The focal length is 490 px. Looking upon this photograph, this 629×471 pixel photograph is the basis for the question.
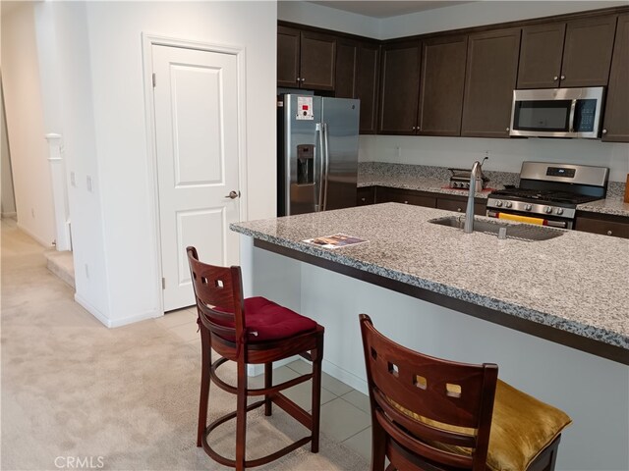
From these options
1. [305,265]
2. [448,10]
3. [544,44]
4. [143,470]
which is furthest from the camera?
[448,10]

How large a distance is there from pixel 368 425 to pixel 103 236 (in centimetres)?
222

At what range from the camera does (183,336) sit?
3.41 m

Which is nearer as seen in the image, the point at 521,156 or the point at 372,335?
the point at 372,335

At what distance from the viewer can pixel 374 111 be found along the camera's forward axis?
5.25m

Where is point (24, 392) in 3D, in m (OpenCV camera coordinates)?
(-1.59, 0.86, 2.66)

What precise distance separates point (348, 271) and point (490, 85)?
10.3ft

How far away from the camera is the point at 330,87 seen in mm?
4809

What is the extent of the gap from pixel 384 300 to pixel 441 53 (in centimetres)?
317

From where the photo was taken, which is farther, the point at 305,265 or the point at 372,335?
the point at 305,265

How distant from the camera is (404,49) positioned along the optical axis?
4984mm

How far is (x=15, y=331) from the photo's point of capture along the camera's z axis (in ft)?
11.3

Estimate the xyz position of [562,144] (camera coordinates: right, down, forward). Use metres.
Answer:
(2.17, -0.80, 4.26)

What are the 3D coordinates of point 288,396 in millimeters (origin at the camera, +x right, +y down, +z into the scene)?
(-142, 883, 2660)

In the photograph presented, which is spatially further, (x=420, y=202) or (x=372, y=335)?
(x=420, y=202)

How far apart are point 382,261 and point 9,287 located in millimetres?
3893

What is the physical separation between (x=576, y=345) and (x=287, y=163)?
3154 mm

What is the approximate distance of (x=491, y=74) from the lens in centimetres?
432

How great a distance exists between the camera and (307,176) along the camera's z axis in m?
4.34

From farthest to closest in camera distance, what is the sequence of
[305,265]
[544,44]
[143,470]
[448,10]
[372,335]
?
[448,10], [544,44], [305,265], [143,470], [372,335]

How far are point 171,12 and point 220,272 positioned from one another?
2495 mm

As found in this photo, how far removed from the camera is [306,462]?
214 centimetres

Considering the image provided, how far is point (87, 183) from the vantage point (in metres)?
3.51
